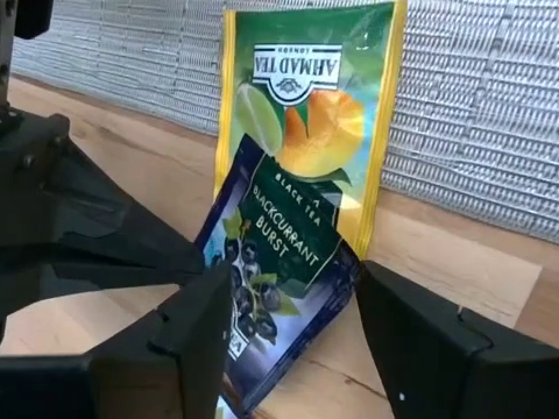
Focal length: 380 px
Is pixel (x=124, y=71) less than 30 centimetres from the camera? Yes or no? Yes
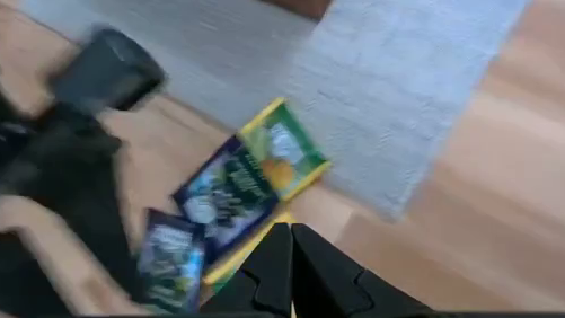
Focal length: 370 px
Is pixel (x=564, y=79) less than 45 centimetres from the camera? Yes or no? Yes
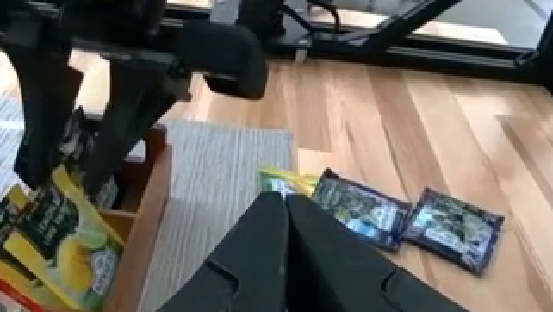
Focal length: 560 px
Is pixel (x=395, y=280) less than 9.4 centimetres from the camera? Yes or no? Yes
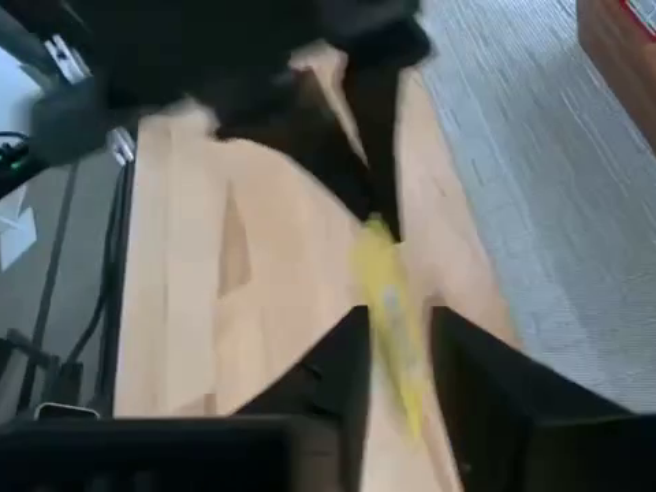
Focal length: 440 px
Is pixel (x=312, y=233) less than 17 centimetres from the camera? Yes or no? No
